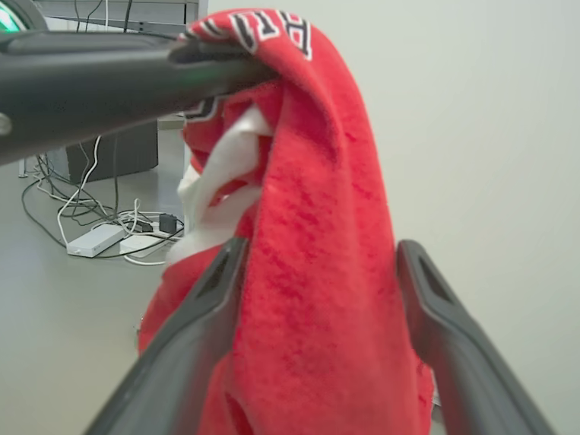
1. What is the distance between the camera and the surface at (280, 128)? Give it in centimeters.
About 11 cm.
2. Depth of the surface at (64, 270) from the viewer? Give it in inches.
The surface at (64, 270) sits about 45 in away.
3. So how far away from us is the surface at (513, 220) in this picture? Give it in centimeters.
About 54 cm.
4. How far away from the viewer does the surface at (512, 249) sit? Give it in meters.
Around 0.55 m.
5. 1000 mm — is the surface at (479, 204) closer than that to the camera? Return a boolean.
True
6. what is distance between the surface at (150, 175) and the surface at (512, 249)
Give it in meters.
I get 2.06 m.
